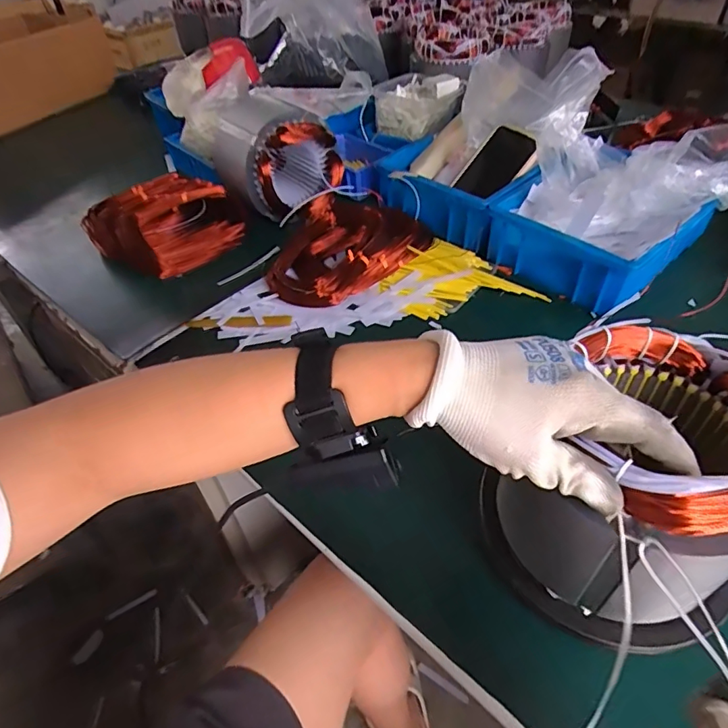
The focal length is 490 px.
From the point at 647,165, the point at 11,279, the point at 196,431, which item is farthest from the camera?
the point at 11,279

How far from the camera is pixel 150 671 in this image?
1.050m

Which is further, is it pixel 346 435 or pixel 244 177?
pixel 244 177

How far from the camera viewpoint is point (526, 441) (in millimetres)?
251

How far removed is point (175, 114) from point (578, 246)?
81.8 centimetres

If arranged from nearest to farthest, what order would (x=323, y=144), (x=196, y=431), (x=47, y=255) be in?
(x=196, y=431) < (x=323, y=144) < (x=47, y=255)

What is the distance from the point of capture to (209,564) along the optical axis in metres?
1.175

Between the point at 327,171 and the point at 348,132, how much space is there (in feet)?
0.633

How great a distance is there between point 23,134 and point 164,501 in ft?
2.987

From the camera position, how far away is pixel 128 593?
115.7 cm

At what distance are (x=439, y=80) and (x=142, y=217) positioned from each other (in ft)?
1.876

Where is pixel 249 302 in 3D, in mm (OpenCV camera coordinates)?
(-147, -80, 635)

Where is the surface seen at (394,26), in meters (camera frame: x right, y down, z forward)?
(0.073, -0.805, 1.178)

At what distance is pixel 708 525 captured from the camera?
0.824ft

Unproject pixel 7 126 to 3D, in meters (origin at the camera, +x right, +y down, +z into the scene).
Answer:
(-0.917, -0.611, 1.271)

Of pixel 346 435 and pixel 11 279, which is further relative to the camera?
pixel 11 279

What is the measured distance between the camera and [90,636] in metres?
1.104

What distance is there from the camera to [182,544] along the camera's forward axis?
1194 millimetres

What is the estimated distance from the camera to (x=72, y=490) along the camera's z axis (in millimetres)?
275

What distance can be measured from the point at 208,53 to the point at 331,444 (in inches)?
38.54

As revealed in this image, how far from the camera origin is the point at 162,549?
1193 millimetres

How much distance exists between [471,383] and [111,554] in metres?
1.216

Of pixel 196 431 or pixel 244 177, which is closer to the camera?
pixel 196 431
